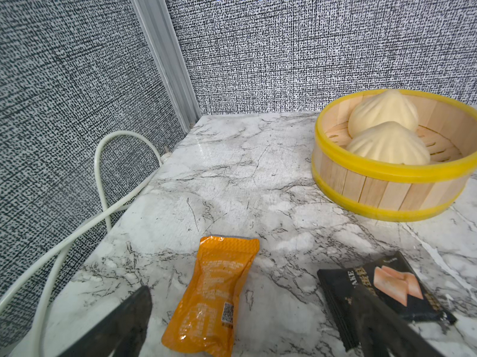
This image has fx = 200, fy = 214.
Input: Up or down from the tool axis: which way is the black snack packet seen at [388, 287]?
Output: down
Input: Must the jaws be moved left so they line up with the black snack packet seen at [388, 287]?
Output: no
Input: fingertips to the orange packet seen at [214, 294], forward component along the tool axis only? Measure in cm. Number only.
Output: 4.8
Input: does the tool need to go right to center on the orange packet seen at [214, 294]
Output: no
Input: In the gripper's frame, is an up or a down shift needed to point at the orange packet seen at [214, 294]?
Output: down
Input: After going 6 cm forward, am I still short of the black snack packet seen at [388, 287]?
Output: no
